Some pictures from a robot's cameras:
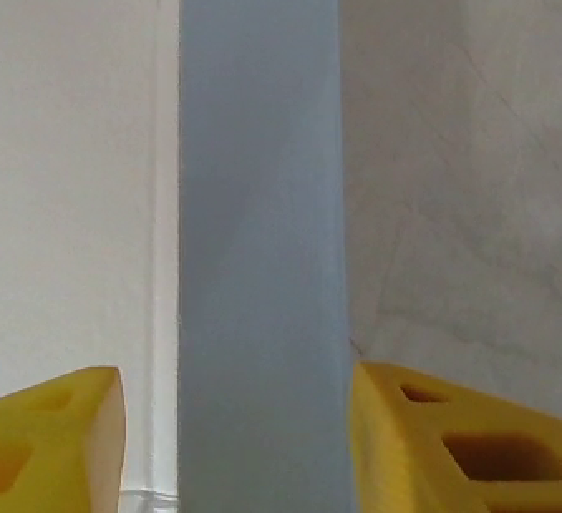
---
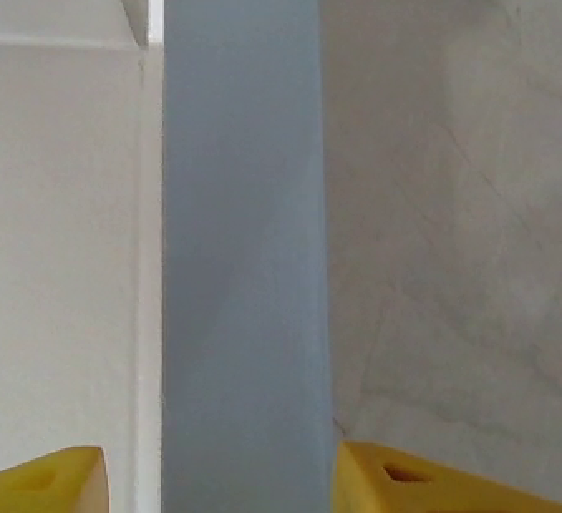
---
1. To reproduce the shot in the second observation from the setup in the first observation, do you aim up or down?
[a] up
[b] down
a
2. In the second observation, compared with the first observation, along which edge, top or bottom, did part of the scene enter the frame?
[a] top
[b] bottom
a
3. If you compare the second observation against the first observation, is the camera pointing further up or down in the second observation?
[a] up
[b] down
a
